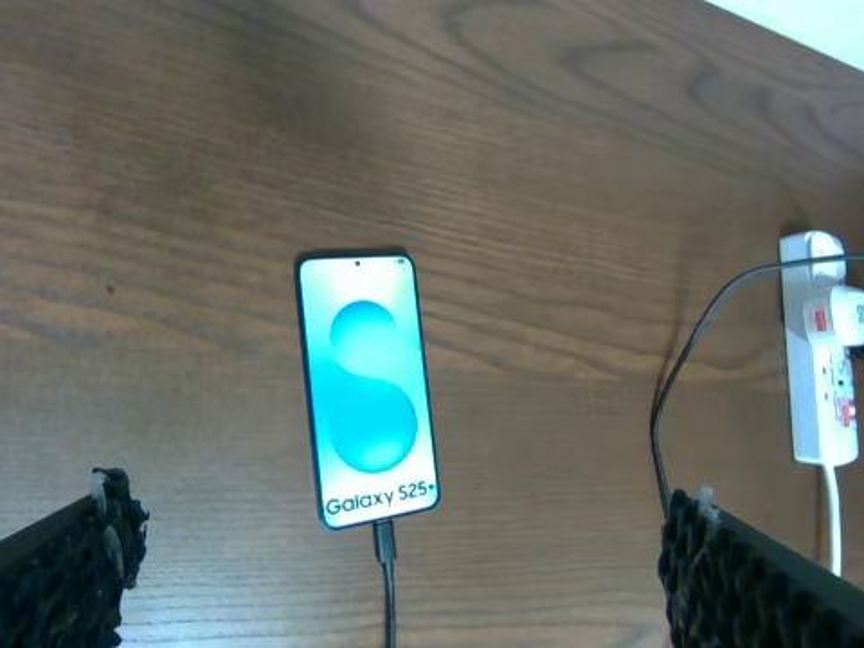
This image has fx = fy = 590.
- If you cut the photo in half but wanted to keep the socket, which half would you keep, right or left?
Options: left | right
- right
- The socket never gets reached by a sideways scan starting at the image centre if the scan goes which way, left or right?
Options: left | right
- left
